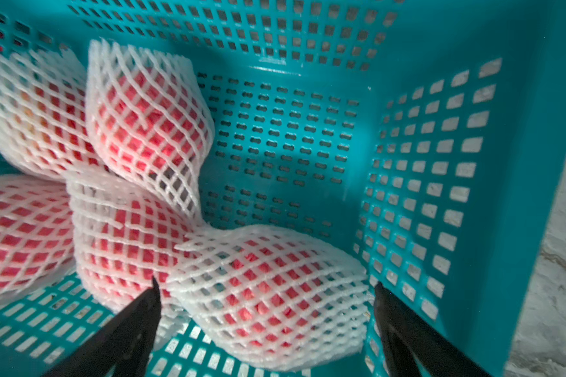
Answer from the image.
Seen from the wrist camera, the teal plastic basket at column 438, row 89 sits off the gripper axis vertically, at 7.5 cm up.
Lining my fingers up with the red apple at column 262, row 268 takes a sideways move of 0.4 cm left.
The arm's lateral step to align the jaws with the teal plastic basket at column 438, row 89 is 9.6 cm right.
